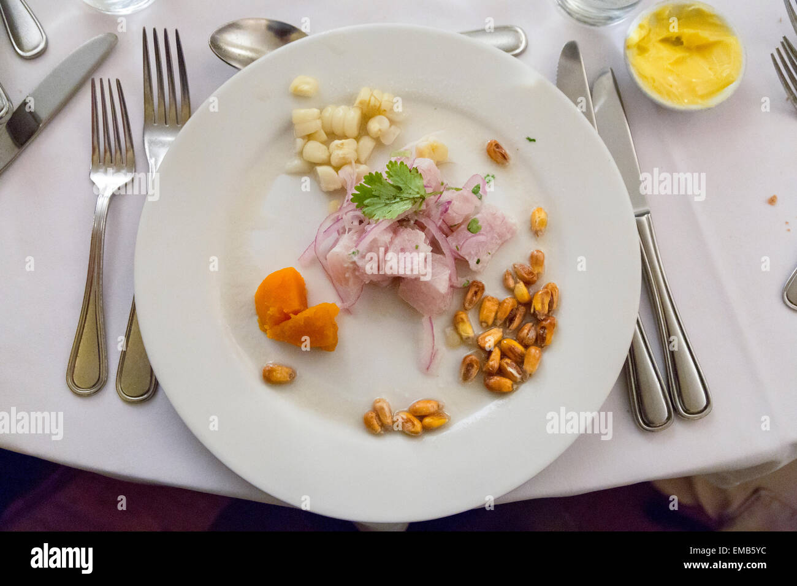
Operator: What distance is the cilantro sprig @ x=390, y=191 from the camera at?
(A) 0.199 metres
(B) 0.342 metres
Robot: (B)
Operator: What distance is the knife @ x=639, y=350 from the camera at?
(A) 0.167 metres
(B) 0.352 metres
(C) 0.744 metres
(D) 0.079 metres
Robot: (B)
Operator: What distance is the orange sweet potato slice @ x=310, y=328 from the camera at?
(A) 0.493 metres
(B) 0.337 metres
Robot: (B)
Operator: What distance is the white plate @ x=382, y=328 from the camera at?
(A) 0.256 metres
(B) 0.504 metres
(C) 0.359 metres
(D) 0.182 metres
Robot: (C)
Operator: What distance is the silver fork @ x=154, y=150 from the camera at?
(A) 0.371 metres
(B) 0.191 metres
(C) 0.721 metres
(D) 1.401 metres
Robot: (A)
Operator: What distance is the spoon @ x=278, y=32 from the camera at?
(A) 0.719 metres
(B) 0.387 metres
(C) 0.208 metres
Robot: (B)
